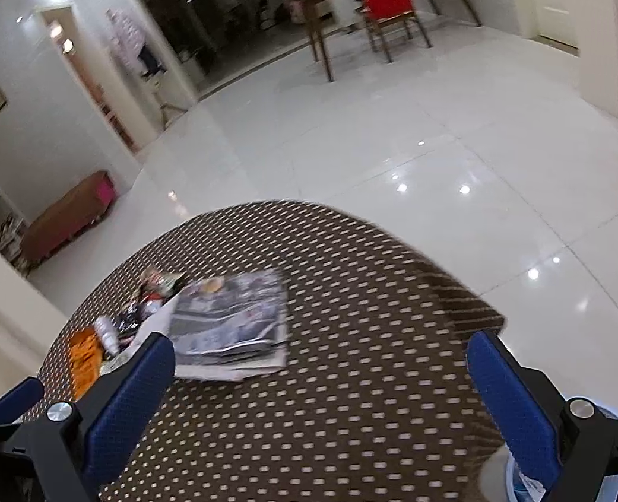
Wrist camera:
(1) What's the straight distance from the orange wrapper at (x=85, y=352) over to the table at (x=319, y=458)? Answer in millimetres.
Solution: ~333mm
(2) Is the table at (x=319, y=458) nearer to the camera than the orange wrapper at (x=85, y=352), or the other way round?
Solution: It looks like the table is nearer.
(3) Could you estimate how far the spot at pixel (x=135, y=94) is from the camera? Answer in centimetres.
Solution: Estimated at 375.6cm.
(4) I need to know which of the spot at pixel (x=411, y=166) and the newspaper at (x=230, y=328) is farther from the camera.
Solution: The spot at pixel (x=411, y=166) is farther.
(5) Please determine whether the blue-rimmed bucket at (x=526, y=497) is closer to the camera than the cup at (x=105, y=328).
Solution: nope
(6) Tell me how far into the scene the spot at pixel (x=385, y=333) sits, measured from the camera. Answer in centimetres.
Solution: The camera is 25.5cm from the spot at pixel (x=385, y=333).
